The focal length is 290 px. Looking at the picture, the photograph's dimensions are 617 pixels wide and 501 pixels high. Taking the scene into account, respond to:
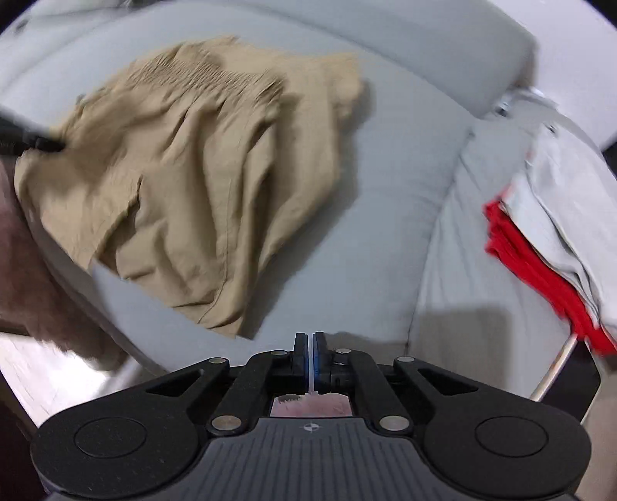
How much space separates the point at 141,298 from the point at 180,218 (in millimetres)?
64

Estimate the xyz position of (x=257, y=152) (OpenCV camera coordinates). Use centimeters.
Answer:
(-4.1, -8.0, 18.8)

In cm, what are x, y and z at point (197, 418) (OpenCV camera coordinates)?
(-3.0, 3.8, 6.2)

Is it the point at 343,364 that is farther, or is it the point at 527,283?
the point at 527,283

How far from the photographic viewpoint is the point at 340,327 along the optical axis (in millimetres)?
202

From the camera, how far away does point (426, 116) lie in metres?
0.354

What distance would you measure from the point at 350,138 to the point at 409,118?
12.0 cm

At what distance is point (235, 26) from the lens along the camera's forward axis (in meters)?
0.356

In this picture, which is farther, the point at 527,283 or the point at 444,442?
the point at 527,283

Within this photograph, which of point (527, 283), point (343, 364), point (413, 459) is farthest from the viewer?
point (527, 283)

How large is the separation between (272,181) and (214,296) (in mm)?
92

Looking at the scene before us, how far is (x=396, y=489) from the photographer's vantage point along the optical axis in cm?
3.7

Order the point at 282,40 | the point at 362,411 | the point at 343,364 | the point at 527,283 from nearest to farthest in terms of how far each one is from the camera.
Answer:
the point at 362,411 → the point at 343,364 → the point at 527,283 → the point at 282,40

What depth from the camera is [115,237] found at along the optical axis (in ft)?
0.568

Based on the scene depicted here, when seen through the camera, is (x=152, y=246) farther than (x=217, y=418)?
Yes

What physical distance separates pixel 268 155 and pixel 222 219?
0.182 feet

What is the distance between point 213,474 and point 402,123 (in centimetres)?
38.6

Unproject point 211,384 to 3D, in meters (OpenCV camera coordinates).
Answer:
(-0.029, 0.033, 0.073)

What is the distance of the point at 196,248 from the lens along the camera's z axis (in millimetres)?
178

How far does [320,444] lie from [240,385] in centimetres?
3.0

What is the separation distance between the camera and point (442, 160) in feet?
1.063

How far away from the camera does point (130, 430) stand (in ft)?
0.151

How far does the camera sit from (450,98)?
16.30 inches
